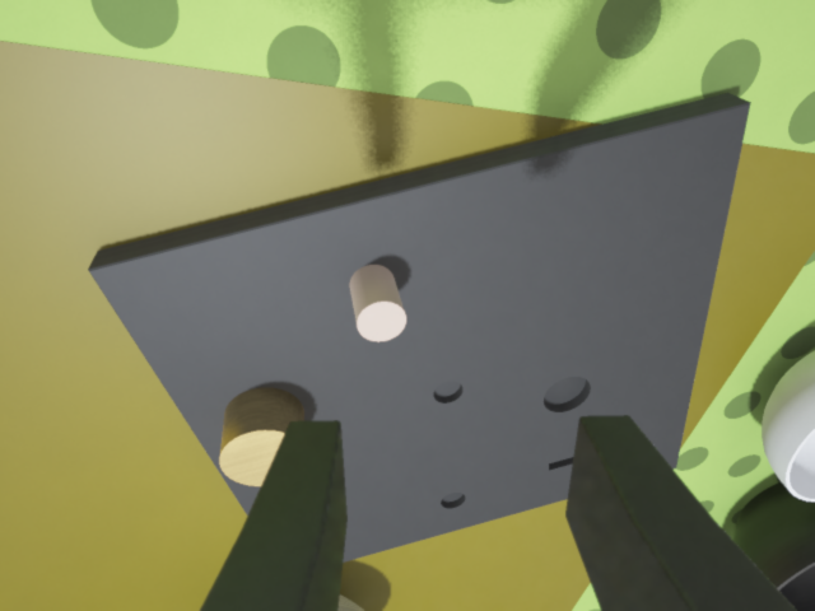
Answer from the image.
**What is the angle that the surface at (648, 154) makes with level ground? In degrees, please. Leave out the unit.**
0

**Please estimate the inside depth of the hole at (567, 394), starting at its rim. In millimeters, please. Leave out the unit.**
5

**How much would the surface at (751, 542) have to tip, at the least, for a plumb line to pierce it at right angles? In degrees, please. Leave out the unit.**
67

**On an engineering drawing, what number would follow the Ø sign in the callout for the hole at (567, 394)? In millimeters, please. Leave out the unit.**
21

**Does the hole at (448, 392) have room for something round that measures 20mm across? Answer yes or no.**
No.

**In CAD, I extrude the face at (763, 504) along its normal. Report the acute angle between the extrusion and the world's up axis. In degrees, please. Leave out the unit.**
48

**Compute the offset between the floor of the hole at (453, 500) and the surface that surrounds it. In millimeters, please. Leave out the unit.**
4

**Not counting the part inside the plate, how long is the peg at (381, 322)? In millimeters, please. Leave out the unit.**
21

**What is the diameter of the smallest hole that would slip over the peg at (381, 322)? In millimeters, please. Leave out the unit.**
15

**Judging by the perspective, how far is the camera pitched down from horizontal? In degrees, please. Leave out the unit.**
53

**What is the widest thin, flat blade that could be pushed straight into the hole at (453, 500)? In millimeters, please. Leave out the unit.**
12

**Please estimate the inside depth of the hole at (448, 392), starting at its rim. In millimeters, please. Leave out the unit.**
4

